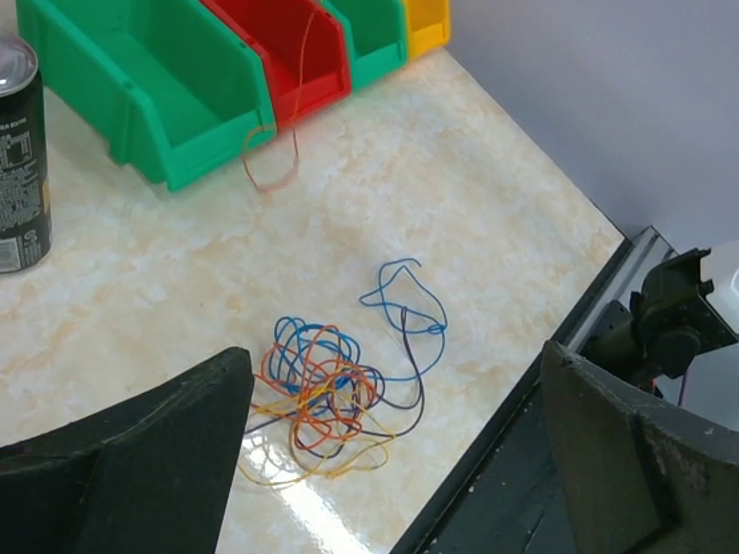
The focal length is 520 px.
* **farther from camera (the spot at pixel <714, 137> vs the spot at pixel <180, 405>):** The spot at pixel <714, 137>
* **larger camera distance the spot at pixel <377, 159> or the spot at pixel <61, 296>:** The spot at pixel <377, 159>
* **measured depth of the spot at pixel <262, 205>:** 45.9 centimeters
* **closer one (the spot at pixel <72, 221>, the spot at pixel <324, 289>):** The spot at pixel <72, 221>
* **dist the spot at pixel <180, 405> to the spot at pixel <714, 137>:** 75.3 centimeters
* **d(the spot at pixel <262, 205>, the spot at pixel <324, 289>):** 9.2 centimeters
